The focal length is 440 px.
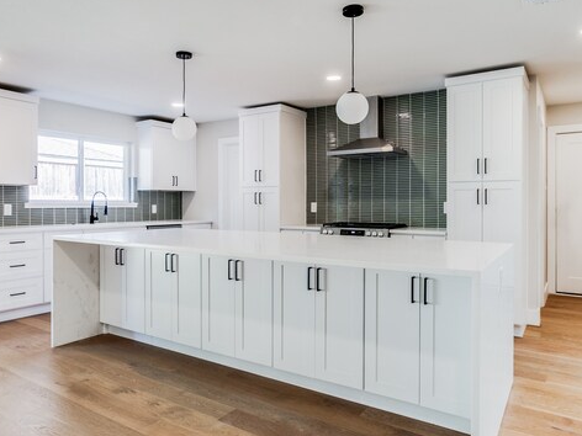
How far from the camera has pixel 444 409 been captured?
226 cm

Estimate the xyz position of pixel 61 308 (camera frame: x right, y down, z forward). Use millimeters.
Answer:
(-1863, 734, 3426)

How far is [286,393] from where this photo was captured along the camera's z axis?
2686 mm

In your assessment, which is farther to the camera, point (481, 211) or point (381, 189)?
point (381, 189)

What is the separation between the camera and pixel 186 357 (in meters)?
3.23

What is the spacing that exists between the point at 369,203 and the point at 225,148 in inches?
91.4

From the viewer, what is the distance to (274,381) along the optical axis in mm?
2858

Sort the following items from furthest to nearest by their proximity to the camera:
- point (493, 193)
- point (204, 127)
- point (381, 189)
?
point (204, 127), point (381, 189), point (493, 193)

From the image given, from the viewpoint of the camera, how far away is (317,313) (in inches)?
102

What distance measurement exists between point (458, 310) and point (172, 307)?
6.52 ft

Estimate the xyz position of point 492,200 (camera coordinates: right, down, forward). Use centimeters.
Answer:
(178, -16, 404)

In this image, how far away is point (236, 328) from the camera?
9.54ft

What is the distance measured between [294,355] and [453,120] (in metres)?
2.74

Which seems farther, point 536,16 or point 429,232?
point 429,232

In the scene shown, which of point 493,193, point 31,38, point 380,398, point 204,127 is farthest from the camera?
point 204,127

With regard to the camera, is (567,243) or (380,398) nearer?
(380,398)

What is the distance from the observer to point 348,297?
8.19ft

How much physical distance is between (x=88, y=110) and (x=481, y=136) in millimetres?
4468

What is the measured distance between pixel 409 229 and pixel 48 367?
11.4ft

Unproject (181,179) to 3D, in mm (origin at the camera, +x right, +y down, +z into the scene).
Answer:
(-1604, -570, 6288)

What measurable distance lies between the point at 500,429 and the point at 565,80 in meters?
3.54

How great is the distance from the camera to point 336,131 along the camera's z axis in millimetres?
5489

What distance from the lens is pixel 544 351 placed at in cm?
357
